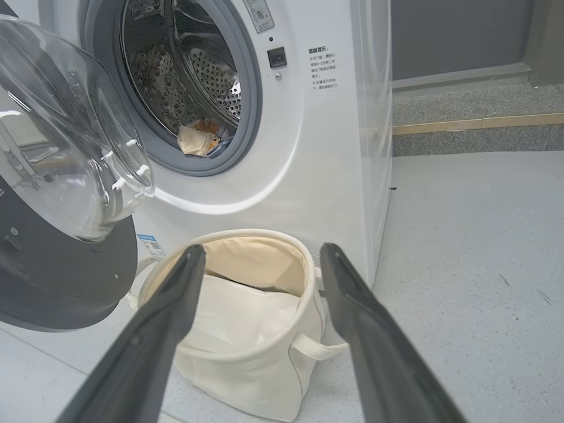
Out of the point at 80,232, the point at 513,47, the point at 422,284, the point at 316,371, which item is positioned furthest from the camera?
the point at 513,47

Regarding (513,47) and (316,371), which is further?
(513,47)

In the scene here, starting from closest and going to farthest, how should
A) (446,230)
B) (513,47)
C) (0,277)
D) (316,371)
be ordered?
(0,277) → (316,371) → (446,230) → (513,47)

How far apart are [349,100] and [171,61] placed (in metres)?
0.601

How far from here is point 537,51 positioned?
977mm

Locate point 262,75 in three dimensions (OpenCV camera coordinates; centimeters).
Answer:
(-2.7, -18.5, 39.1)

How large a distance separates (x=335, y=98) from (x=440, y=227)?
53.6 cm

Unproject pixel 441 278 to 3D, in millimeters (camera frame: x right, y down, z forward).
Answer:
(332, 141, 628)

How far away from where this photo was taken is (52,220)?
0.291 metres

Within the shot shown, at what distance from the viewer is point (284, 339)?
351 mm

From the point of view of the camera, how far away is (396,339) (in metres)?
0.069

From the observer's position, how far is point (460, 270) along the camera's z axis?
0.635m

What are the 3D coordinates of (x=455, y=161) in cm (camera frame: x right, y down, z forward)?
(55.0, -15.9, 95.9)

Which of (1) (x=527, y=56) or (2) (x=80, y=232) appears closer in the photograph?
(2) (x=80, y=232)

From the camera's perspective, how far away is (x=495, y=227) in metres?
0.714

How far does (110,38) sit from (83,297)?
0.439 meters

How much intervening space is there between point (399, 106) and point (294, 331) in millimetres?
981

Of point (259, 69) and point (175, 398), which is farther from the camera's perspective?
point (175, 398)

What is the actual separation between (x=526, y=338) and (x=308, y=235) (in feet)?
1.322

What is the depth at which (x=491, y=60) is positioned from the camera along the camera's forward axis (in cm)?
104.7

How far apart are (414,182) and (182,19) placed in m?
0.797

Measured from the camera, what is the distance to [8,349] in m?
0.713

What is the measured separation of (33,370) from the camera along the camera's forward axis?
0.639 meters
